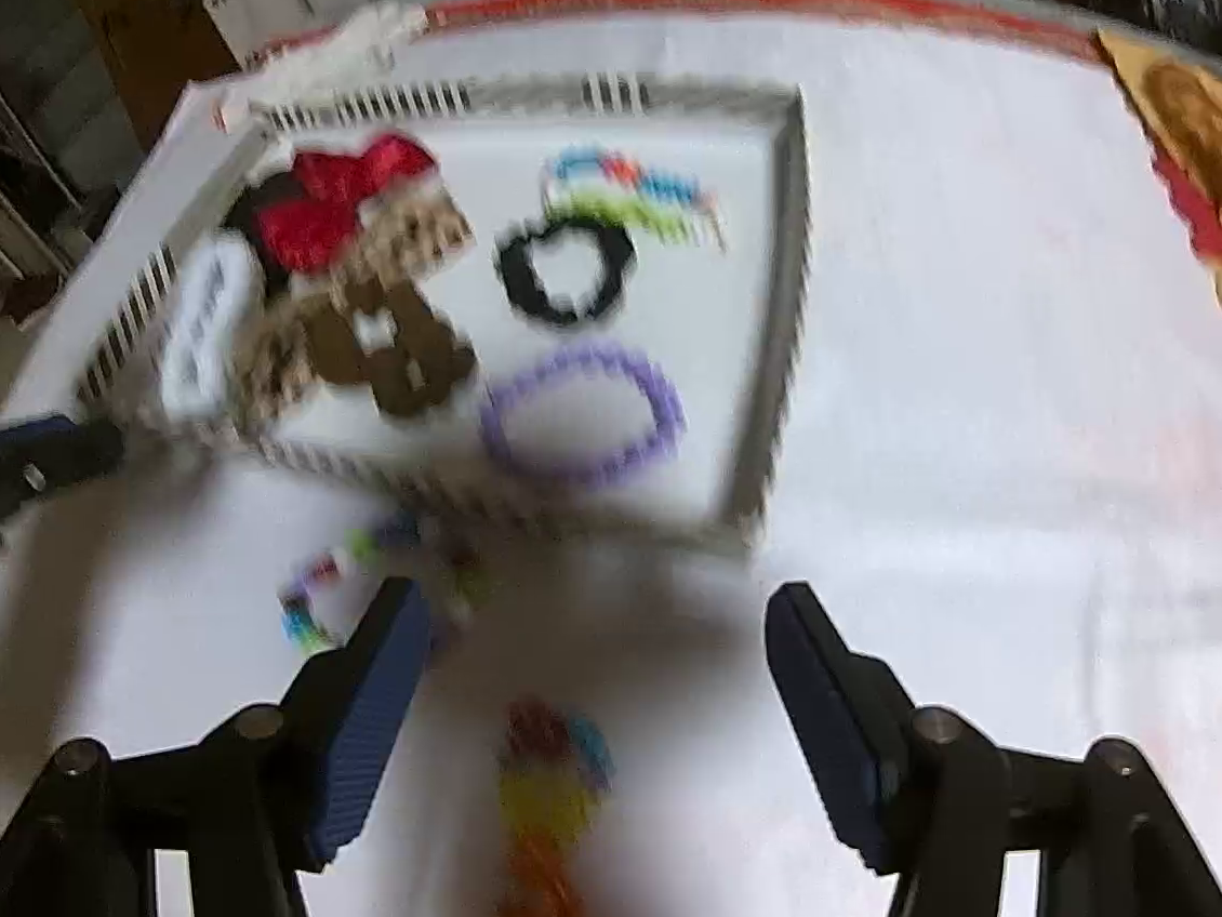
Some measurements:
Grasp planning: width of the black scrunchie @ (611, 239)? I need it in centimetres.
6 cm
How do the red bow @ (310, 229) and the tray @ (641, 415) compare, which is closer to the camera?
the tray
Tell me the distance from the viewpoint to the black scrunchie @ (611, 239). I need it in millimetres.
279 mm
